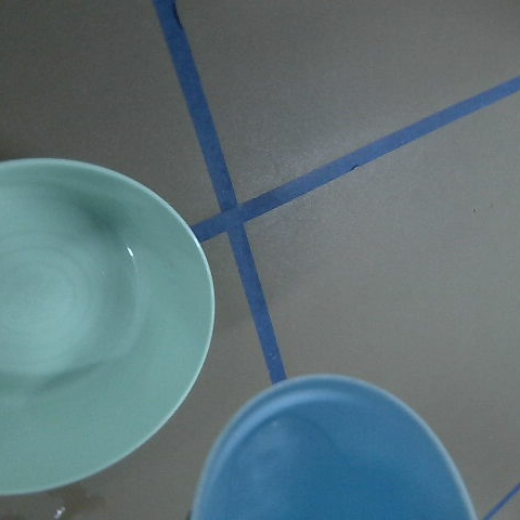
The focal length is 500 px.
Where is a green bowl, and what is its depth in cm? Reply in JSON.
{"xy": [75, 286], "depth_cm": 20.7}
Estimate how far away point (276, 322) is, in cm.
27.6
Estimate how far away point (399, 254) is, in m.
0.32
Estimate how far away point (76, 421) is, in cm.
20.0
